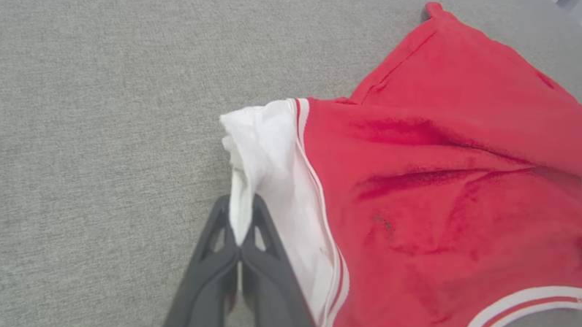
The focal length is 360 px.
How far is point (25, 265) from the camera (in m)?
0.179
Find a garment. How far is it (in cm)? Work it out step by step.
Pixel: (464, 200)
Edge pixels: (384, 61), (531, 312)
Apparent size = sqrt((531 - 384)^2 + (312 - 61)^2) = 291 px
True size: about 22.0 cm
Distance = focal length * true size / apparent size = 360 * 22.0 / 291 = 27.2 cm
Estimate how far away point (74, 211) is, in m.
0.197
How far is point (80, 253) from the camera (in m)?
0.187
